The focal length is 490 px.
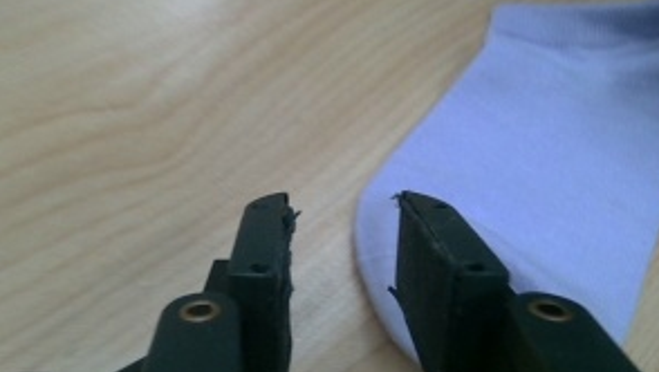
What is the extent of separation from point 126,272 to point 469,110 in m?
0.128

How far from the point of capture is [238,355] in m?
0.061

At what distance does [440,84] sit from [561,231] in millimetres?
68

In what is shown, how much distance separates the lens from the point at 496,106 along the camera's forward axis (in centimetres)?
18.3

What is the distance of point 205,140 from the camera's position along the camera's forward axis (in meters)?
0.156

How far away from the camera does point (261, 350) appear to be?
0.252ft

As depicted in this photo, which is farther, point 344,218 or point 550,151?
point 550,151

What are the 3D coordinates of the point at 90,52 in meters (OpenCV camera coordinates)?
(-0.085, -0.047, 0.168)

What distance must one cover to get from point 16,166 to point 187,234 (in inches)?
2.24

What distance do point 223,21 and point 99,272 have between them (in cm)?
10.8

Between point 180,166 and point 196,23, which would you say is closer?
point 180,166

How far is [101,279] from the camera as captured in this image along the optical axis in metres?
0.126

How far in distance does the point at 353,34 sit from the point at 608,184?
0.345 ft

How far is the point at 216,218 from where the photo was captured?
0.141 meters

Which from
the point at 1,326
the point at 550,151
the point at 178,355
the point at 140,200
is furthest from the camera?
the point at 550,151

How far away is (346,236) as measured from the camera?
14.5cm

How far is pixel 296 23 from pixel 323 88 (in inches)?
1.37

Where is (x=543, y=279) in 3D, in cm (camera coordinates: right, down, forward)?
(6.1, 2.7, 14.3)

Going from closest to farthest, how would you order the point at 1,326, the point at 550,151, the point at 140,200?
the point at 1,326, the point at 140,200, the point at 550,151

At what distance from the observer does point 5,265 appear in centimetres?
12.3

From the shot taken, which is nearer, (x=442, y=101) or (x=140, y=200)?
(x=140, y=200)

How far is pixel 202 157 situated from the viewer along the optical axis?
0.498 feet

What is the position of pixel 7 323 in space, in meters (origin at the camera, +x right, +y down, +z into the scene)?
(-0.081, 0.035, 0.116)
